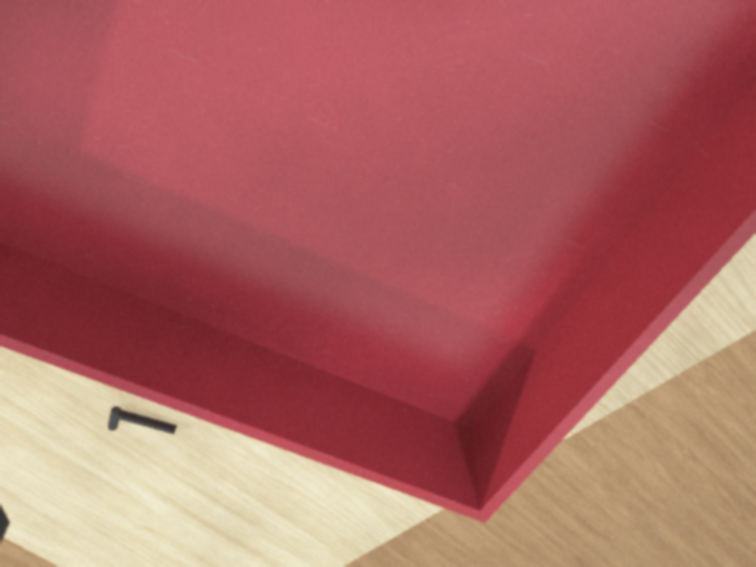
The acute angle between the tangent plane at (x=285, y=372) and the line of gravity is 0°.
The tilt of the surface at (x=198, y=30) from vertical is 90°.
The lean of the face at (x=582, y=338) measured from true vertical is 0°.
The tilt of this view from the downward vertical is 34°.
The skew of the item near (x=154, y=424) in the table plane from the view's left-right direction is 20°.
